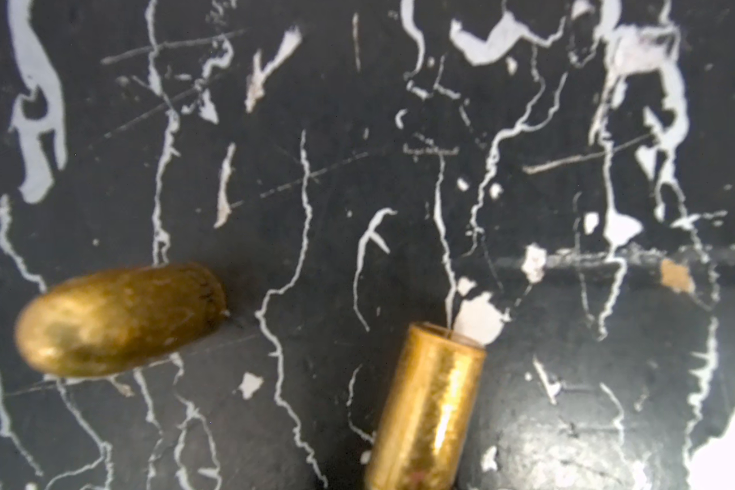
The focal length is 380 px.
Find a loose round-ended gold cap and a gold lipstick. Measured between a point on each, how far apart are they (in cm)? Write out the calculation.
Loose round-ended gold cap: at (116, 319), depth ~ 6.4 cm
Gold lipstick: at (416, 467), depth ~ 7.8 cm
Difference in the image plane ~ 5.9 cm
Depth difference = 7.8 - 6.4 = 1.4 cm
Straight-line distance = sqrt(difference in the image plane**2 + depth difference**2) = sqrt(5.9**2 + 1.4**2) = 6.1 cm
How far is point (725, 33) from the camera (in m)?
0.083
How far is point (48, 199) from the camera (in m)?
0.092
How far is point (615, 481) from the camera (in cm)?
9.4
